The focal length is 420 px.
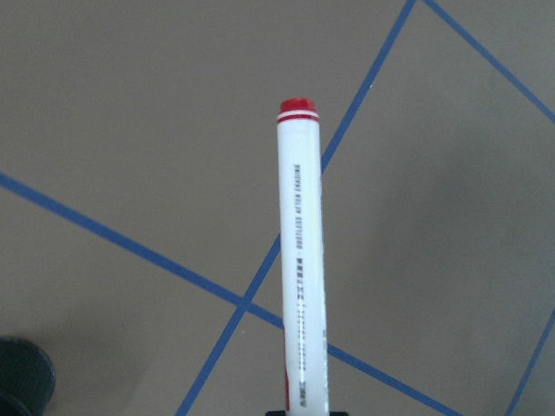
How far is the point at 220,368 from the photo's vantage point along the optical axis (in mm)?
425

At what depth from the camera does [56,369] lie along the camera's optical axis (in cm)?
37.2

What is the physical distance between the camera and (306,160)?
14.6 cm

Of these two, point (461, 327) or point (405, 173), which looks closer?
point (405, 173)

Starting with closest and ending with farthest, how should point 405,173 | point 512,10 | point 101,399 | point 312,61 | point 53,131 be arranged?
point 53,131 → point 101,399 → point 312,61 → point 405,173 → point 512,10

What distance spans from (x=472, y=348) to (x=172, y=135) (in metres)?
0.447

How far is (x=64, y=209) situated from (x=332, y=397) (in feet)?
1.111

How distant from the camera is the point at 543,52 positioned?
54.2 cm

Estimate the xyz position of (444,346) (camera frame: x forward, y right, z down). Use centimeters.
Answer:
(52.2, 20.6, 17.0)

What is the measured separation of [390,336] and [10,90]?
45.2cm

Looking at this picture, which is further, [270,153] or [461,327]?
[461,327]

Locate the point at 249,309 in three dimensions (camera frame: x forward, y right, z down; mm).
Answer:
(431, -29, 103)

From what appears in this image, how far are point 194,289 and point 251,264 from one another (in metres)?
0.061

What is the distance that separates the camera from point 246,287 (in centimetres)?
42.8

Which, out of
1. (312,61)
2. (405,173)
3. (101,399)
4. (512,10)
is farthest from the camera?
(512,10)

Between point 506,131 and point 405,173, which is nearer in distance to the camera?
point 405,173

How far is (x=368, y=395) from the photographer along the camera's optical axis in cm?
48.8

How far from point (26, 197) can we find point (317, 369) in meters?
0.314

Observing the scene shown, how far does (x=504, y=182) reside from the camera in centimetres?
53.5

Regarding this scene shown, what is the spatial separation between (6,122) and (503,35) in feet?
1.785

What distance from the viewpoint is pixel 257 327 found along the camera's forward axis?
1.428ft

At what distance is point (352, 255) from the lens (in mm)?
467

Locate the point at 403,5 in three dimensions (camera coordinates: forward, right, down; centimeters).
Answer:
(46.6, 13.9, -22.3)
